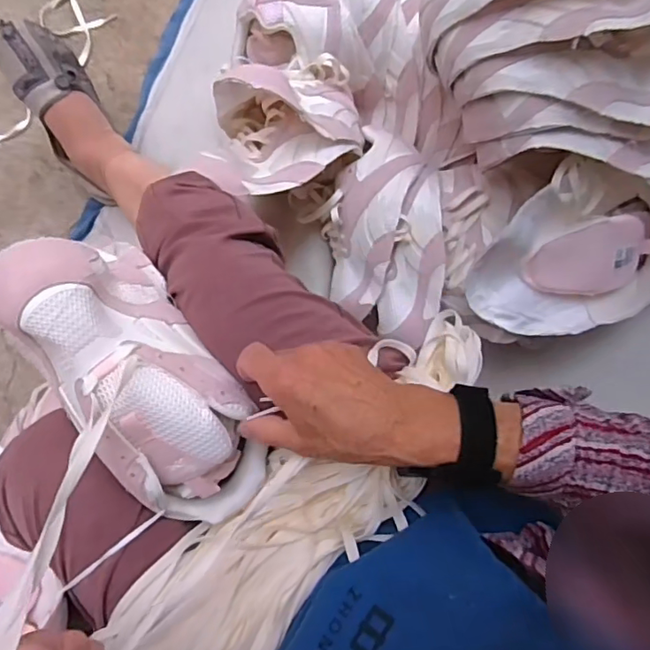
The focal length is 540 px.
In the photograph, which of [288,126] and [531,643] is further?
[288,126]

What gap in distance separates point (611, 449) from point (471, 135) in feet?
1.251

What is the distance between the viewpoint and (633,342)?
84.1 cm

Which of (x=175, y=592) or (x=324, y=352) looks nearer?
(x=324, y=352)

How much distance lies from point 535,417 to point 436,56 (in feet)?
1.356

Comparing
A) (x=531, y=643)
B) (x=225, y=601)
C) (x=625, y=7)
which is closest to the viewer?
(x=531, y=643)

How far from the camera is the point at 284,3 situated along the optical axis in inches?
23.66

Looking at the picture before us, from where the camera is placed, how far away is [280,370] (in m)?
0.339

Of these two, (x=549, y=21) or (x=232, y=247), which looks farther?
(x=549, y=21)

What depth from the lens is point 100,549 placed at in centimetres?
38.7

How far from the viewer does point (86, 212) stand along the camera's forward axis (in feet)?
2.501

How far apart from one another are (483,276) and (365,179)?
0.174 meters

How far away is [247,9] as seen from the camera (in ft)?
2.001

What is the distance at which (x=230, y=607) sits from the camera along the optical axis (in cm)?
39.3

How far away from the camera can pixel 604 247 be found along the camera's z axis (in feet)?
1.975

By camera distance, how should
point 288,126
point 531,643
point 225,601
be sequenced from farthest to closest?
point 288,126 > point 225,601 > point 531,643

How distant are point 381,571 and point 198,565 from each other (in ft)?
0.482

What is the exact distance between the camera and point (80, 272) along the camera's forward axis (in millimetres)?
360

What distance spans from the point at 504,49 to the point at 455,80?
0.063 metres

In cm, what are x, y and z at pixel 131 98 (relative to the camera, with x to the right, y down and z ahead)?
(-27.4, -31.8, 77.6)

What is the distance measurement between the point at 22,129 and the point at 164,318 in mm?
542

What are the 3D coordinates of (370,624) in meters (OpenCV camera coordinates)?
(0.029, 0.187, 0.326)

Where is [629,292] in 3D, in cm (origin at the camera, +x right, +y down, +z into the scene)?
(34.0, -3.5, 62.3)
